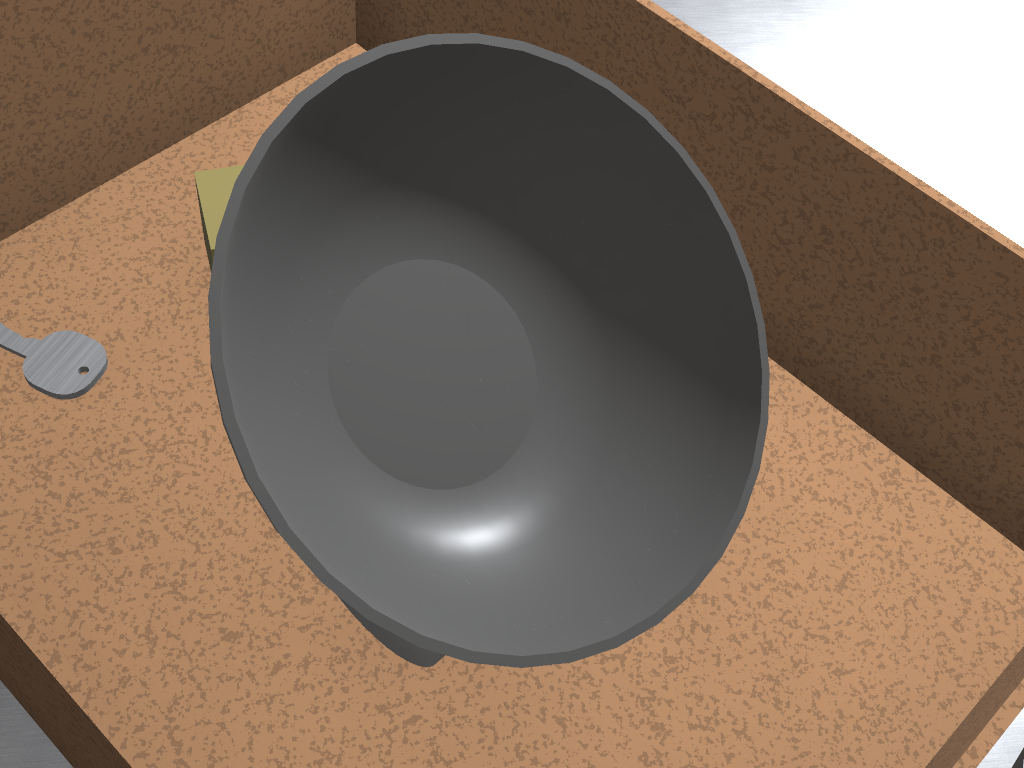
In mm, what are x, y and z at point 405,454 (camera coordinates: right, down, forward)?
(-32, 21, 391)

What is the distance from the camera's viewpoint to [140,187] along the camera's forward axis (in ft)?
1.828

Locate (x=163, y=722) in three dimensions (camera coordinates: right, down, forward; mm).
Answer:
(-112, 109, 423)

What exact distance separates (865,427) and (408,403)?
208 millimetres

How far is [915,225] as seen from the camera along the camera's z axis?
0.439 metres

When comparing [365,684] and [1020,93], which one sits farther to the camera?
[1020,93]

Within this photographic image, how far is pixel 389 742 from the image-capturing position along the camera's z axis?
0.425 m

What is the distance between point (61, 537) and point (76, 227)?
0.479 feet

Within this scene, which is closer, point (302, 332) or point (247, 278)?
point (247, 278)

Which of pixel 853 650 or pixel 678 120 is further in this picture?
pixel 678 120

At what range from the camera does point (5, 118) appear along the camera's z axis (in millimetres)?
496

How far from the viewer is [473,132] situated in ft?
1.298

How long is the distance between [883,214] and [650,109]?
103 millimetres

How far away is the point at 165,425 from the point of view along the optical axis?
48.9 centimetres

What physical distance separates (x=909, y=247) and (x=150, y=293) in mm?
290

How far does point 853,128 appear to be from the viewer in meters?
0.623

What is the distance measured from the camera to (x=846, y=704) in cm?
44.7
